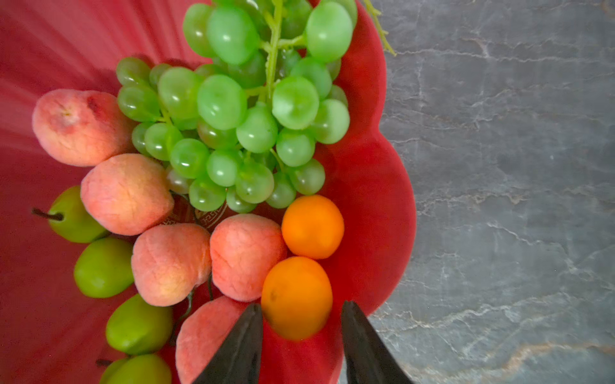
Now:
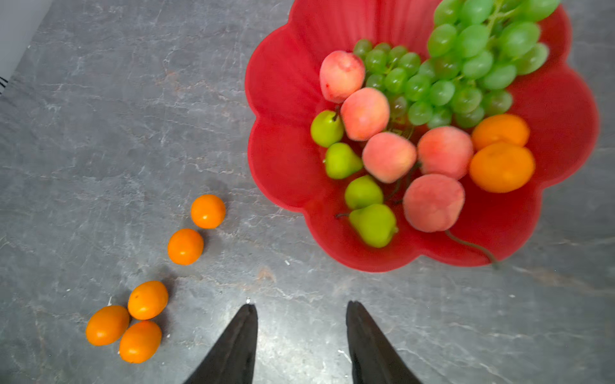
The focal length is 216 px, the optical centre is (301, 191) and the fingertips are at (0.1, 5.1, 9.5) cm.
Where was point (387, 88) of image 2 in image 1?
[151, 154]
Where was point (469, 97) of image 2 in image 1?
[252, 184]
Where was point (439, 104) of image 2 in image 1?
[224, 185]
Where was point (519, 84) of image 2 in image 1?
[332, 151]
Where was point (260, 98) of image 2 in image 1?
out of view
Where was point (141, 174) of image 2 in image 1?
out of view
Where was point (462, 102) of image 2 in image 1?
[245, 190]
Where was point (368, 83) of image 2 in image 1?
[134, 138]
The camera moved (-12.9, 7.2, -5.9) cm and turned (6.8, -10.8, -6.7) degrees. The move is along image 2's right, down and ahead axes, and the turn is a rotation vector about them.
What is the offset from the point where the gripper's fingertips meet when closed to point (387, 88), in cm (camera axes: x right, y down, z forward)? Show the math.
Same point in image 1: (151, 154)
Lens distortion: small
Corrected for the turn = (151, 154) rotated by (-6.8, 10.8, 6.7) degrees = (210, 169)
Shift in x = 210 - 387 = -177 px
Pixels from centre = 210 - 301 = -91 px
Depth = (focal length * move right - pixels from centre * move ahead) / shift = (216 * (-12.9) - (-91) * (-5.9)) / (-177) = (-2786.4 - 536.9) / (-177) = -3323.3 / (-177) = 18.8 cm
Right of the camera ≈ 7.5 cm
Down from the camera ≈ -8.4 cm
Offset = (right, down, depth) - fingertips = (7.5, -8.4, 18.8) - (0.1, 5.1, 9.5) = (7.4, -13.5, 9.3) cm
Between the fingers? no
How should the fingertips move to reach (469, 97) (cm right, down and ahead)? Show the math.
Same point in image 1: (252, 184)
Lens distortion: small
Corrected for the turn = (252, 184) rotated by (-6.8, 10.8, 6.7) degrees = (293, 206)
Shift in x = 293 - 469 = -176 px
Pixels from centre = 293 - 301 = -8 px
Depth = (focal length * move right - pixels from centre * move ahead) / shift = (216 * (-12.9) - (-8) * (-5.9)) / (-176) = (-2786.4 - 47.2) / (-176) = -2833.6 / (-176) = 16.1 cm
Right of the camera ≈ 12.6 cm
Down from the camera ≈ -6.5 cm
Offset = (right, down, depth) - fingertips = (12.6, -6.5, 16.1) - (0.1, 5.1, 9.5) = (12.5, -11.6, 6.6) cm
Between the fingers? no
